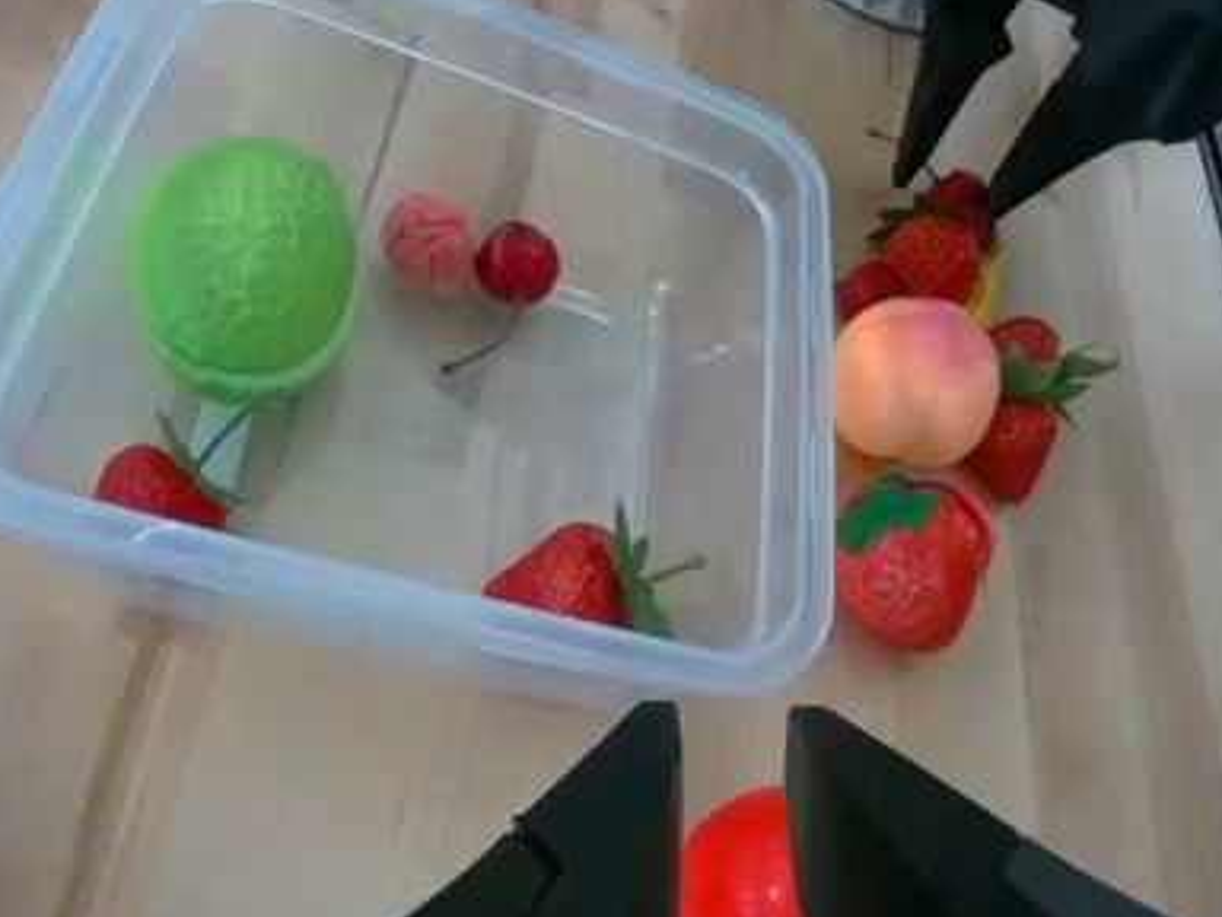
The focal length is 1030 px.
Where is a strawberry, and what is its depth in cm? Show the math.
Position in the image: (911, 520)
Endpoints: (916, 472), (916, 651)
Apparent size = 651 - 472 = 179 px
Actual size ≈ 4.9 cm
Distance = focal length * actual size / apparent size = 1030 * 4.9 / 179 = 28.2 cm
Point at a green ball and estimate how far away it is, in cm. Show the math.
Position in the image: (246, 234)
Endpoints: (243, 138), (243, 402)
Apparent size = 402 - 138 = 264 px
Actual size ≈ 6.1 cm
Distance = focal length * actual size / apparent size = 1030 * 6.1 / 264 = 23.8 cm
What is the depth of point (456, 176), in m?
0.317
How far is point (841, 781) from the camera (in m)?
0.085
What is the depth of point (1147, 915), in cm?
6.4
